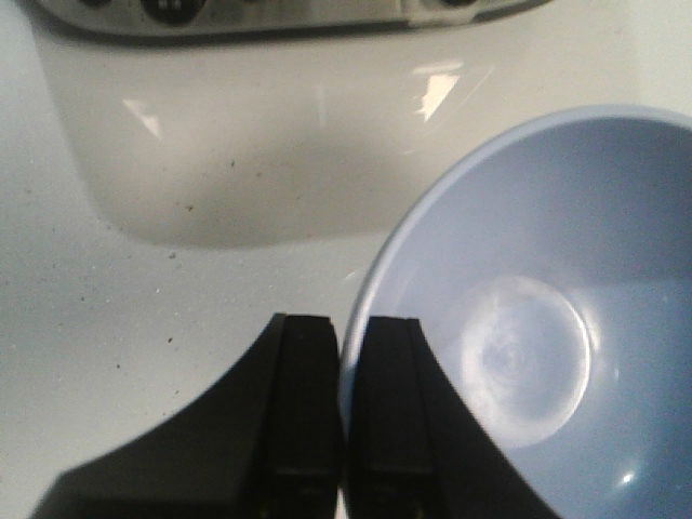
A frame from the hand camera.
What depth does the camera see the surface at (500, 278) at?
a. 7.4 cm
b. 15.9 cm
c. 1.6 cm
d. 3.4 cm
b

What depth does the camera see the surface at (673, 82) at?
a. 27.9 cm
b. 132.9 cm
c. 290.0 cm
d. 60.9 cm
a

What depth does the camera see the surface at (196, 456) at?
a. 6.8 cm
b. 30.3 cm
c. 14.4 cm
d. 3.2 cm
a

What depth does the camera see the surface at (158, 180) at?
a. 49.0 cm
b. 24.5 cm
b

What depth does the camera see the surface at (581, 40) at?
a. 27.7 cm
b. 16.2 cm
a

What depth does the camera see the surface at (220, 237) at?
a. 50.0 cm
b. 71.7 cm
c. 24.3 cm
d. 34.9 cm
c

